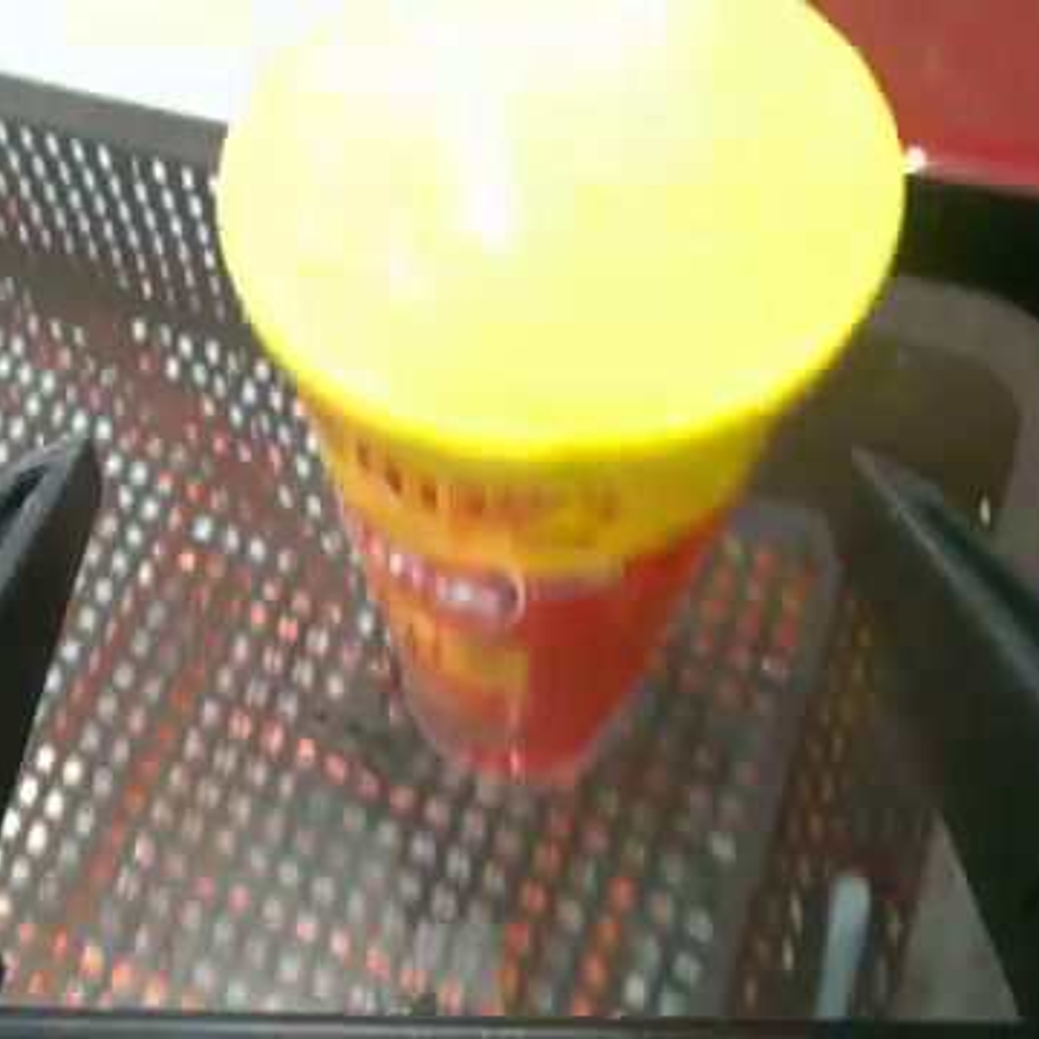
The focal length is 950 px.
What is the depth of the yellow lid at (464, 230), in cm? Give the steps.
True span ~ 6.5 cm
Opposite edges: (220, 230), (896, 230)
Span in the image = 896 - 220 = 676 px
Depth = focal length * true span / span in the image = 950 * 6.5 / 676 = 9.1 cm
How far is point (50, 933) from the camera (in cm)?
27.0
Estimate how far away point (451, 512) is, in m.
0.103
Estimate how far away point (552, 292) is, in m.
0.089
